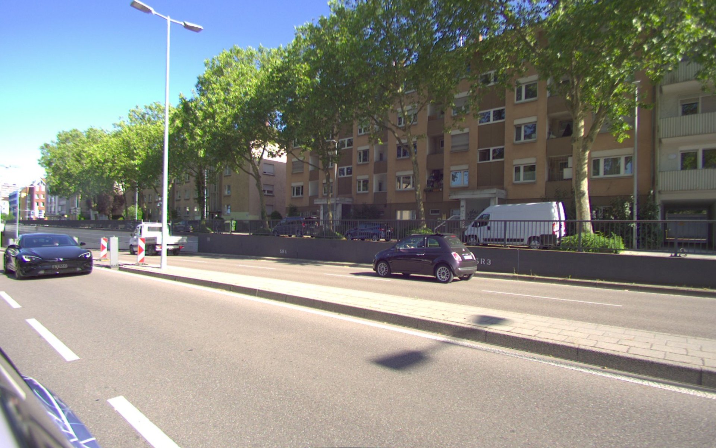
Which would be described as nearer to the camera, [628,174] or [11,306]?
[11,306]

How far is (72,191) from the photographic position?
63.9 metres

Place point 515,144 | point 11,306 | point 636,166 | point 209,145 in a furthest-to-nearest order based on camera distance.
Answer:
point 209,145 → point 515,144 → point 636,166 → point 11,306

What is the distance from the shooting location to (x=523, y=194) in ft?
84.2

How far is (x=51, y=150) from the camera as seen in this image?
228 feet

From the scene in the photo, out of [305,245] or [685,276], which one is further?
[305,245]

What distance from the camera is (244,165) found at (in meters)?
40.9

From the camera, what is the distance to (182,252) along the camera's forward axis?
1058 inches

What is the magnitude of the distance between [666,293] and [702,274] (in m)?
1.06

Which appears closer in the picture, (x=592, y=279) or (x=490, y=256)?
(x=490, y=256)

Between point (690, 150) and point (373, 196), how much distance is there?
2198cm

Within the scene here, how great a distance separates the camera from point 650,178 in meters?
21.1

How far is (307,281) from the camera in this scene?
1117 centimetres

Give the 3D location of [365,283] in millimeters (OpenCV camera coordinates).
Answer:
(382, 1737, 10917)

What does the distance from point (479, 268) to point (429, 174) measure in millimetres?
21759

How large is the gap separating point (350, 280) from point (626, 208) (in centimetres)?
1676

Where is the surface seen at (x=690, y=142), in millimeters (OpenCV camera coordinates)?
(18133, -4162, 19964)

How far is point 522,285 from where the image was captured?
1132cm

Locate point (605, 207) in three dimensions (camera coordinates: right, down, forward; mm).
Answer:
(15372, -921, 22588)

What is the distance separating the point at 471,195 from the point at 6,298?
24230 millimetres

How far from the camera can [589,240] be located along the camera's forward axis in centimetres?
1814

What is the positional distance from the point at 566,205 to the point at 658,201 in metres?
4.45

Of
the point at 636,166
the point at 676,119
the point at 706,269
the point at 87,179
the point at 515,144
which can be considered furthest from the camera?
the point at 87,179
